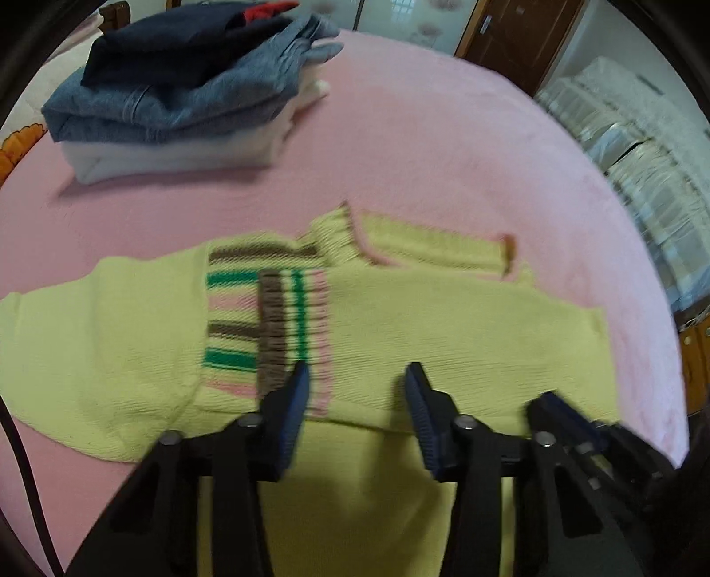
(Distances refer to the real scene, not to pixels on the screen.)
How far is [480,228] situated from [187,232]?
22.3 cm

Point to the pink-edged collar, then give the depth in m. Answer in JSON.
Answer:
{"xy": [358, 238], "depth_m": 0.155}

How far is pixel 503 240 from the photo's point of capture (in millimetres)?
191

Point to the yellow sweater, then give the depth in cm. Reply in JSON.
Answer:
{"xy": [444, 329], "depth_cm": 13.9}

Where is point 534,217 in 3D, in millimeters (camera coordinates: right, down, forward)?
(198, -92, 242)

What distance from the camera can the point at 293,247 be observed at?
5.76 inches

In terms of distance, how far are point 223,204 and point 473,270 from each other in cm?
18.0

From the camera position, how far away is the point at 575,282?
0.697 feet

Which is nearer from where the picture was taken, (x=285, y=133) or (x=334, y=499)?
(x=334, y=499)

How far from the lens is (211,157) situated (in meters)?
0.177

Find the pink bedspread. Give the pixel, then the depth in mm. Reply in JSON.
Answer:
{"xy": [422, 133], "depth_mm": 270}

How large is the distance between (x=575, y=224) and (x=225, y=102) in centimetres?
40.7

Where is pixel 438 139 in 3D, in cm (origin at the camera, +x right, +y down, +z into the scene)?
(10.0, -19.2, 27.2)

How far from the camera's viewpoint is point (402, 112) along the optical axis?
294mm

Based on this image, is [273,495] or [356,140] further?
[356,140]

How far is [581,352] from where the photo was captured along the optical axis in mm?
159

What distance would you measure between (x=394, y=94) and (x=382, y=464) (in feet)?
1.489

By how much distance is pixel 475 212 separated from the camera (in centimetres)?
21.4

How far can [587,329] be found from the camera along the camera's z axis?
0.172m

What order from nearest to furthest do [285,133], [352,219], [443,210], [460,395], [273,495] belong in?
[273,495]
[460,395]
[352,219]
[443,210]
[285,133]
